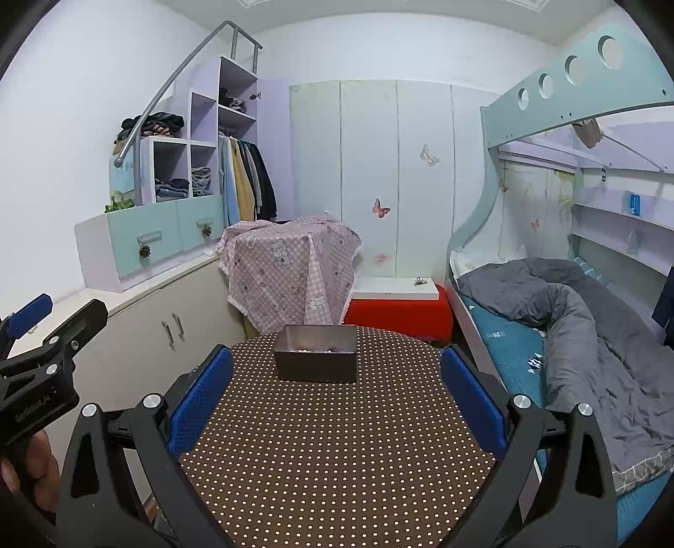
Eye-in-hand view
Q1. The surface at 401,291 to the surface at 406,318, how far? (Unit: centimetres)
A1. 17.5 cm

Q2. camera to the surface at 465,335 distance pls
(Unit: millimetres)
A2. 1266 mm

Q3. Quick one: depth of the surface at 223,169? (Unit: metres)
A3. 1.274 m

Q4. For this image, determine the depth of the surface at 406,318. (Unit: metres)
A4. 1.574 m

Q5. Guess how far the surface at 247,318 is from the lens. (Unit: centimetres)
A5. 132.3 cm

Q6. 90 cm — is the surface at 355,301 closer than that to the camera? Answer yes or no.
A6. no

